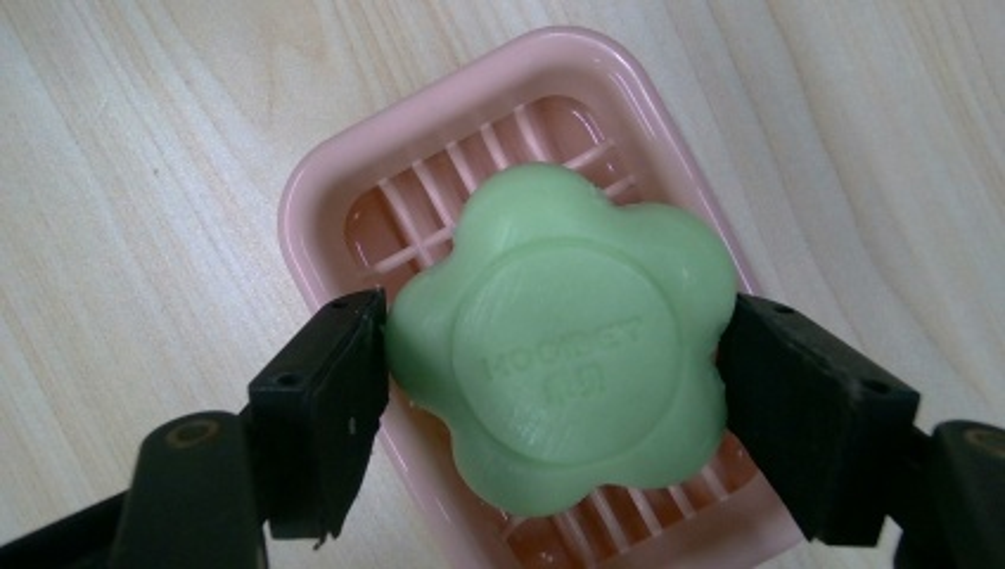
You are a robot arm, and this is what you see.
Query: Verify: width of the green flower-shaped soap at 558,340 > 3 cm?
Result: yes
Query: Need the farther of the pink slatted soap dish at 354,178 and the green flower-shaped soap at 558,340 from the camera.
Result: the pink slatted soap dish
